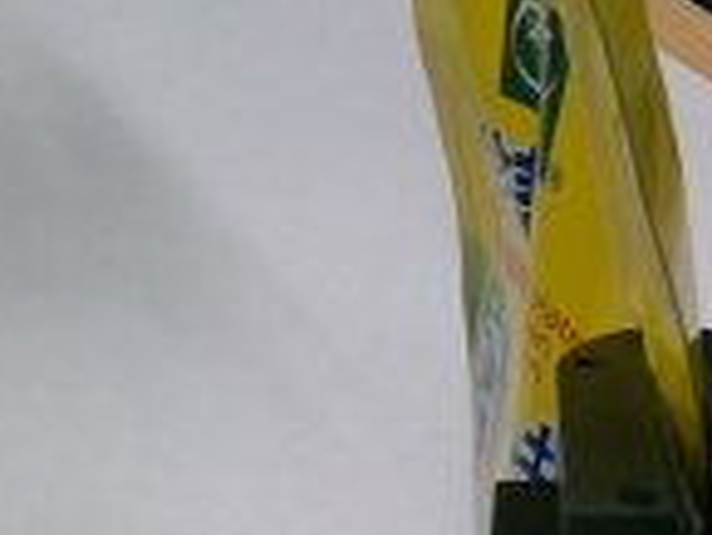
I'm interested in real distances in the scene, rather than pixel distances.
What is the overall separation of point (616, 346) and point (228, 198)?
16.48 inches

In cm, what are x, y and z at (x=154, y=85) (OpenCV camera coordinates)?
(-10.0, -9.3, 59.3)

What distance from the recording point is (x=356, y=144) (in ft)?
1.768

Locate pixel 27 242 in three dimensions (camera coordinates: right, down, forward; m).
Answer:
(-0.139, -0.009, 0.505)

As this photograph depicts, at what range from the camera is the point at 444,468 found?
1.262ft

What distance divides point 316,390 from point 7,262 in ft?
0.523

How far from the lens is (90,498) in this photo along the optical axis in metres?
0.396

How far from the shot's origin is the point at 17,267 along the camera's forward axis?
0.494 meters

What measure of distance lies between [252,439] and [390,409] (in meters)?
0.051

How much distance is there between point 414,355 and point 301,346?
0.046 metres

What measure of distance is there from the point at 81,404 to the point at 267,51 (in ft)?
0.831

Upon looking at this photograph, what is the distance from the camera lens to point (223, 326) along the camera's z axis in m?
0.453

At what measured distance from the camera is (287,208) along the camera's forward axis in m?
0.507

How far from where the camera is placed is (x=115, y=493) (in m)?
0.396

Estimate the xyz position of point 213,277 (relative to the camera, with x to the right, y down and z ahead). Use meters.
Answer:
(-0.058, 0.005, 0.476)

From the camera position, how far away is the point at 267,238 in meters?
0.493

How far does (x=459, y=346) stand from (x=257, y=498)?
3.96 inches

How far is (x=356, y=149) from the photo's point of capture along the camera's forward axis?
53.4 cm
